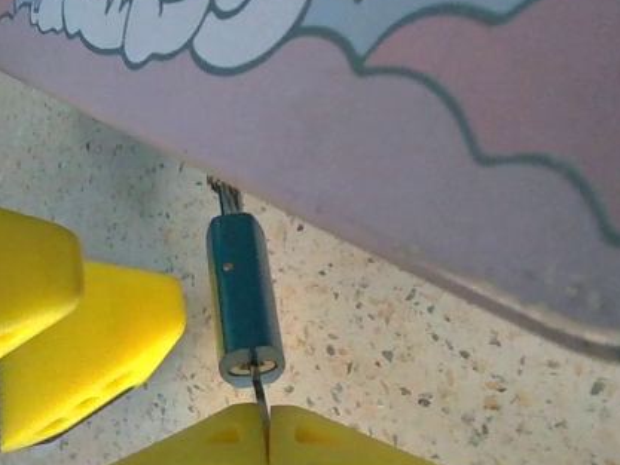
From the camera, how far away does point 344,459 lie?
74mm

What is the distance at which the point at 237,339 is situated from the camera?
9.5 cm

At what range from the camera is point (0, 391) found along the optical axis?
15.0cm

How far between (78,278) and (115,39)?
4.3 centimetres

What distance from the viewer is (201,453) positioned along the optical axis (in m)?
0.075

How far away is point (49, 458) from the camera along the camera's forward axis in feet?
0.782

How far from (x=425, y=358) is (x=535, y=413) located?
0.024 m

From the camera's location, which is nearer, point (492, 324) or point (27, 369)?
point (492, 324)

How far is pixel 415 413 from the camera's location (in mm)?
126

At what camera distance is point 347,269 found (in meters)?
0.143

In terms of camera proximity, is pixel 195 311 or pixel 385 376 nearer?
pixel 385 376

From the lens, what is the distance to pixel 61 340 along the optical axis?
5.90 inches

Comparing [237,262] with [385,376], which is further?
[385,376]

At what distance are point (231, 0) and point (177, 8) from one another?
0.035 feet

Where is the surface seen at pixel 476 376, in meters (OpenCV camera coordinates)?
(0.033, 0.028, 0.118)

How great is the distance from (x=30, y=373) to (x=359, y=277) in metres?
0.090

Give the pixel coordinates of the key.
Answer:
[259,391]

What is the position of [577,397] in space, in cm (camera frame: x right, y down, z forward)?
(4.6, 2.9, 10.6)
